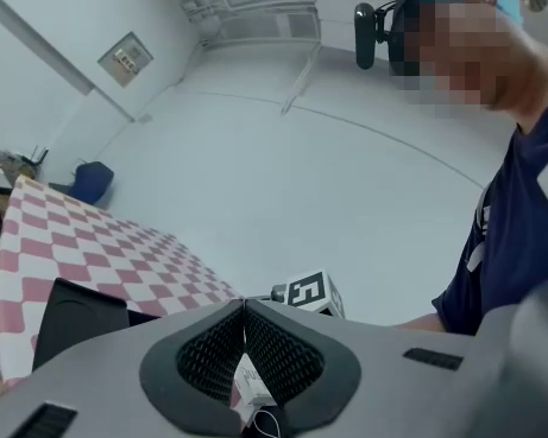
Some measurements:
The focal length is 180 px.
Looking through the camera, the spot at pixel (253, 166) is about 1.22 m away.
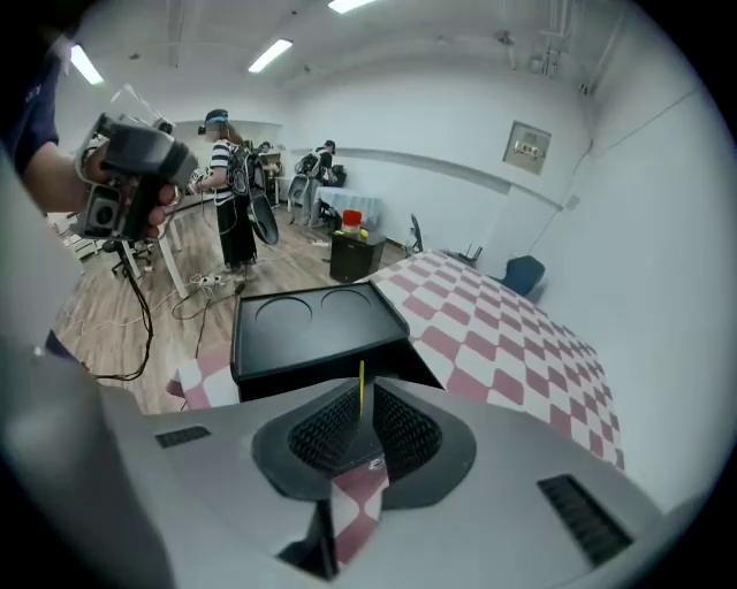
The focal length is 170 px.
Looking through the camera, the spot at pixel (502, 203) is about 1.68 m away.
